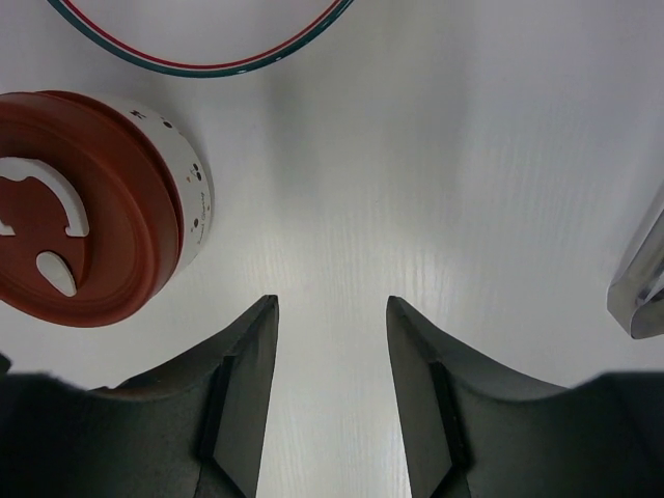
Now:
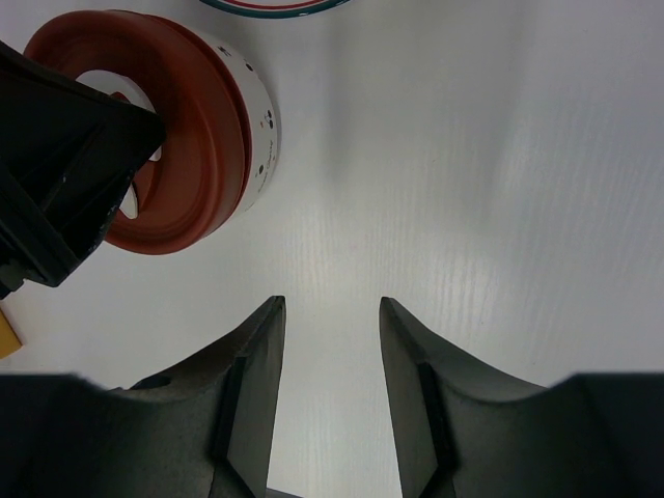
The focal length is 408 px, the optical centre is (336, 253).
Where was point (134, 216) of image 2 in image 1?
[73, 293]
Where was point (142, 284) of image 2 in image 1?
[91, 342]
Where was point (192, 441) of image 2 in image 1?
on the gripper
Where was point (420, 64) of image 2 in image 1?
[354, 114]
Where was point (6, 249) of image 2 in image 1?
moved
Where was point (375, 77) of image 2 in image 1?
[310, 127]
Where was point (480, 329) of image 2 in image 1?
hidden
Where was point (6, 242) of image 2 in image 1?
out of view
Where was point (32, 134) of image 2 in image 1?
out of view
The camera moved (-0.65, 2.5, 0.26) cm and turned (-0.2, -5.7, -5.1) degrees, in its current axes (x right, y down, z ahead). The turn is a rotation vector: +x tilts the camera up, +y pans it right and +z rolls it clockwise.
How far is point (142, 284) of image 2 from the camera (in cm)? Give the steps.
In image 1: (91, 342)
Lens distortion: small
Without the rotation = (91, 342) rotated by (0.2, 5.7, 5.1) degrees = (137, 317)
Shift in y = 317 - 284 = 33 px
Pixels from centre = 317 - 253 = 64 px
Depth = (focal length × move down - pixels from centre × move ahead) / shift = (408 × 2.5 - 64 × 0.26) / 33 = (1020 - 16.64) / 33 = 1003.36 / 33 = 30.4 cm
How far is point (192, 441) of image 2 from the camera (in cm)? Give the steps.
In image 1: it moves with the camera, so can't triangulate
Depth ≈ 5.5 cm
